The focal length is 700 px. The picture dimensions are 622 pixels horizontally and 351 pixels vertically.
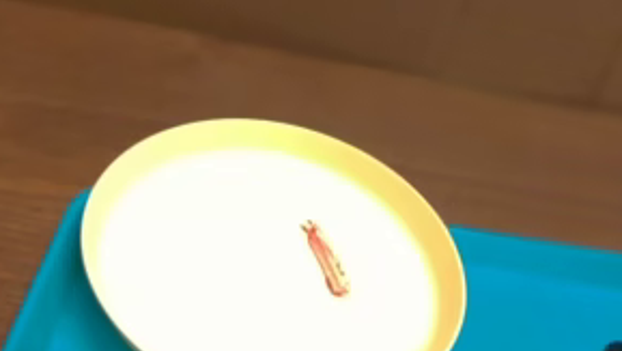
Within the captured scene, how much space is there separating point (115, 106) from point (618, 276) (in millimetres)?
330

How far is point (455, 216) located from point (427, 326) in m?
0.12

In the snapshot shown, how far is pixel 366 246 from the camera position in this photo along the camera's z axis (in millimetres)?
379

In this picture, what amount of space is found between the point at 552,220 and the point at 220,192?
0.732 feet

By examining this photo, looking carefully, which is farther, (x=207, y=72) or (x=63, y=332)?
(x=207, y=72)

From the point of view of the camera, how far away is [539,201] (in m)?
0.49

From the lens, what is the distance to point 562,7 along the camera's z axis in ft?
1.94

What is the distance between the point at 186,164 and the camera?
0.39 metres

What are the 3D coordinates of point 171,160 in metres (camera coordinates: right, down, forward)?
(-0.078, -0.008, 0.380)

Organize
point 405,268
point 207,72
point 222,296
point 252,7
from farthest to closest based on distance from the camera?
point 252,7 > point 207,72 > point 405,268 > point 222,296

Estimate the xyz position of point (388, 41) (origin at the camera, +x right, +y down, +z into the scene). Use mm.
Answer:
(66, -117, 610)

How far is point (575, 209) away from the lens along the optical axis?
486 mm

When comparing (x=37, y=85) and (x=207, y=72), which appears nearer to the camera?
(x=37, y=85)

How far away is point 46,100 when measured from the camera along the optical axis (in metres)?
0.46

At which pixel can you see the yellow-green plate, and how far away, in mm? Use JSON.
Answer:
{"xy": [274, 261], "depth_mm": 361}

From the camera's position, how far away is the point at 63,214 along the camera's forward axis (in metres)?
0.34

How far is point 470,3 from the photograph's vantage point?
1.928 ft
